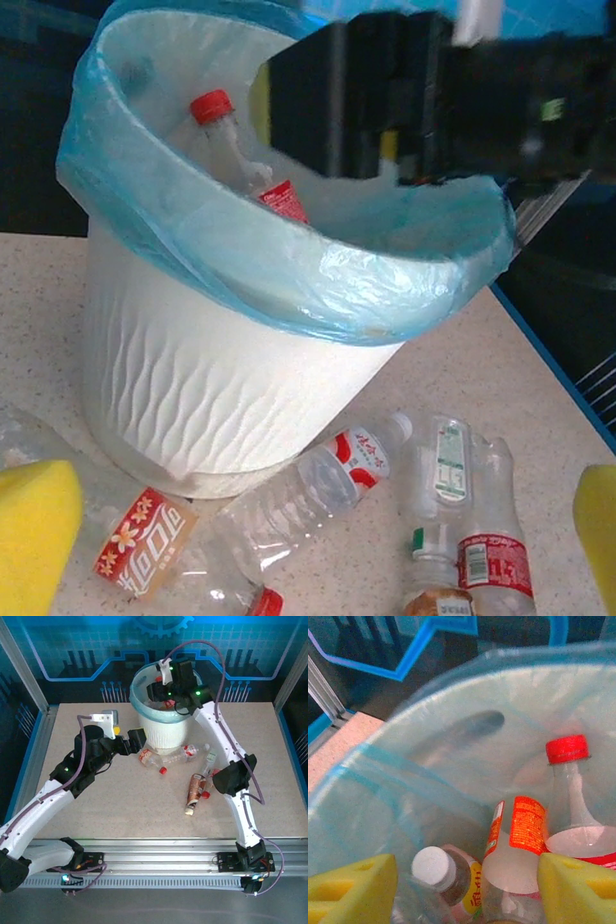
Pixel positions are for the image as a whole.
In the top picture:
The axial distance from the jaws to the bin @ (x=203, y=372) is 171 mm.
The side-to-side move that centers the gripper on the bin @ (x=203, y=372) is 71 mm to the left.
